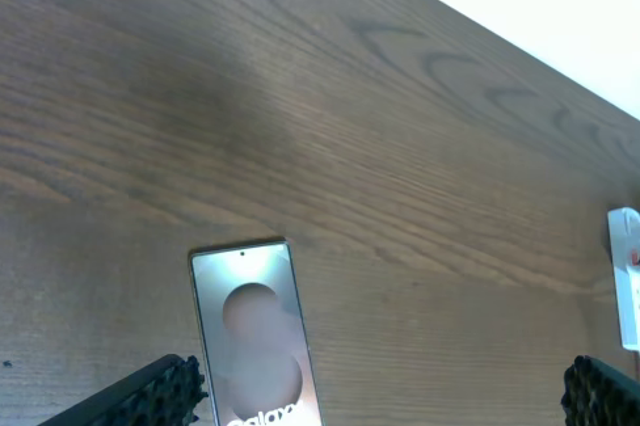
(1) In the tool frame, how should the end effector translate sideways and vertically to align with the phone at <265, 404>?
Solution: Move 89 mm to the left and 186 mm down.
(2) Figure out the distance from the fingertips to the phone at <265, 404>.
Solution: It measures 260 mm.
